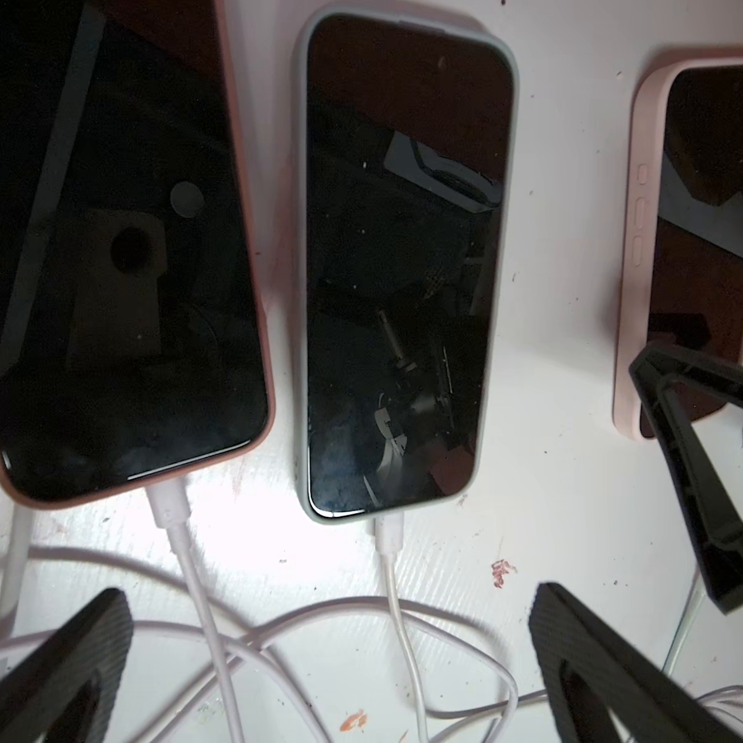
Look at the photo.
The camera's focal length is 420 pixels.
<question>Sideways and up-down adjustment to point the claw at the salmon-cased phone @ column 76, row 226, in millimetres?</question>
<answer>62 millimeters to the left; 71 millimeters up.</answer>
<question>By how much, and which way, is the grey-cased phone @ column 404, row 257 off to the side of the gripper, in millimetres?</question>
<answer>24 millimeters to the right.</answer>
<question>How far do I need to slide sideways to line up with the pale pink phone @ column 699, row 226, in millimetres?</question>
<answer>163 millimeters to the right.</answer>
